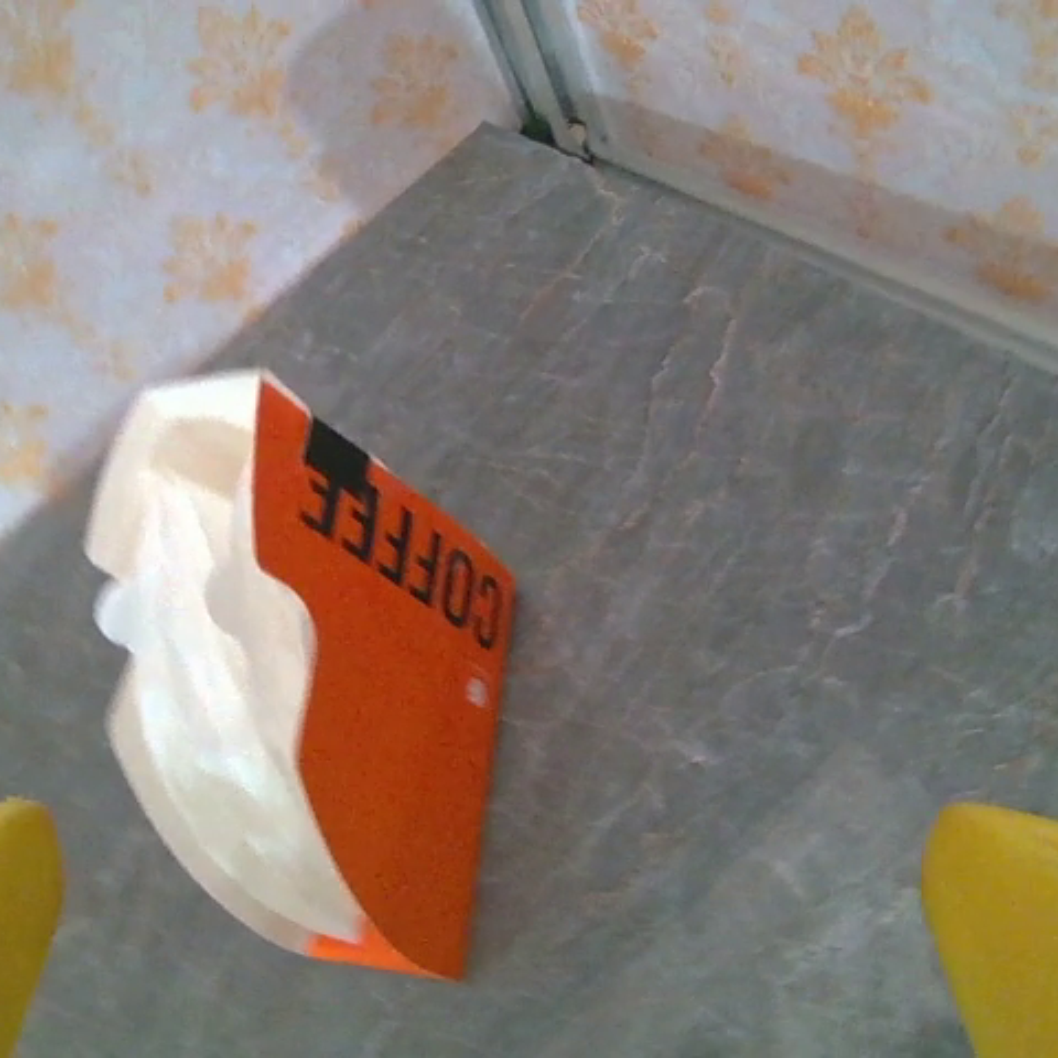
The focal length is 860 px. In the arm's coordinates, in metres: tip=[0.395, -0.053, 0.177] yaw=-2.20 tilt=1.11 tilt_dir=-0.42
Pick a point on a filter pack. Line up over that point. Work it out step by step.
Filter pack: pixel (404, 750)
Going straight down, the gripper lands at: (734, 1005)
Gap right in the picture ~ -0.071 m
Gap up in the picture ~ 0.058 m
Picture right, in the arm's axes = (cos(yaw), sin(yaw)) = (cos(-2.20), sin(-2.20)) = (-0.589, -0.808)
Picture up, in the arm's axes = (-sin(yaw), cos(yaw)) = (0.808, -0.589)
Move = gap right * picture right + gap up * picture up = -0.071 * (-0.589, -0.808) + 0.058 * (0.808, -0.589) = (0.089, 0.023) m
New position = tip + move = (0.395, -0.053) + (0.089, 0.023) = (0.484, -0.030) m
Length of the move = sqrt(0.089**2 + 0.023**2) = 0.092 m
Already lined up (within 0.02 m)? 0.092 >= 0.02, so no
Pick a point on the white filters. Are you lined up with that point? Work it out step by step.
White filters: pixel (195, 662)
Going straight down, the gripper lands at: (734, 1005)
Gap right in the picture ~ -0.109 m
Gap up in the picture ~ 0.072 m
Picture right, in the arm's axes = (cos(yaw), sin(yaw)) = (cos(-2.20), sin(-2.20)) = (-0.589, -0.808)
Picture up, in the arm's axes = (-sin(yaw), cos(yaw)) = (0.808, -0.589)
Move = gap right * picture right + gap up * picture up = -0.109 * (-0.589, -0.808) + 0.072 * (0.808, -0.589) = (0.122, 0.046) m
New position = tip + move = (0.395, -0.053) + (0.122, 0.046) = (0.517, -0.007) m
Length of the move = sqrt(0.122**2 + 0.046**2) = 0.130 m
Lined up (within 0.02 m)? 0.130 >= 0.02, so no
